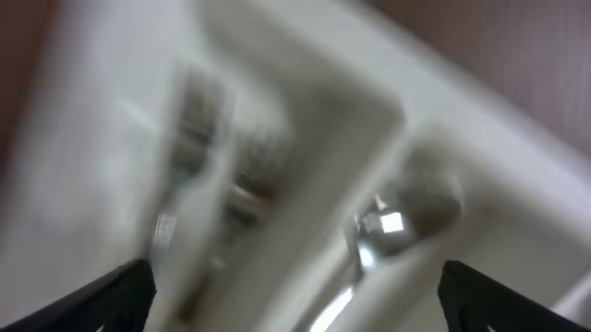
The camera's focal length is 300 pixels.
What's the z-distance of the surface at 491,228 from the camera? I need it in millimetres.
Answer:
169 millimetres.
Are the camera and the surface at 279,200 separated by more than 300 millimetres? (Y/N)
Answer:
N.
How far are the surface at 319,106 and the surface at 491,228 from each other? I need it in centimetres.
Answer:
12.1 centimetres.
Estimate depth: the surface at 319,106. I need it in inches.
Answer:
6.0 inches.
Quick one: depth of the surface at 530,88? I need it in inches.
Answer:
5.9 inches.
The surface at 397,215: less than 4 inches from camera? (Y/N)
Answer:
N.
